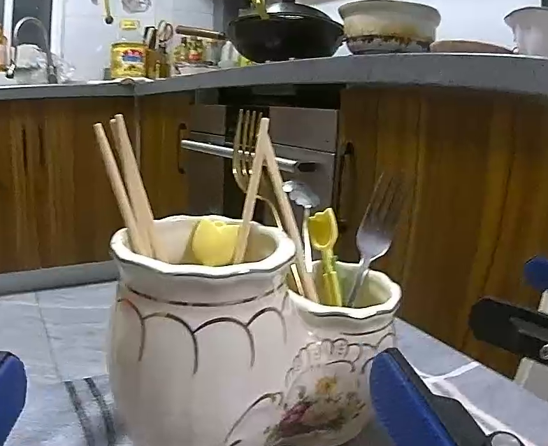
Quick sanity check: pixel x=10, y=227 more than 3 m out from the camera? Reply YES or NO.

NO

Of pixel x=205, y=22 and pixel x=438, y=405, which one is farther from the camera?

pixel x=205, y=22

How far is pixel x=59, y=37 from where the picture was taken?

about 1.77 m

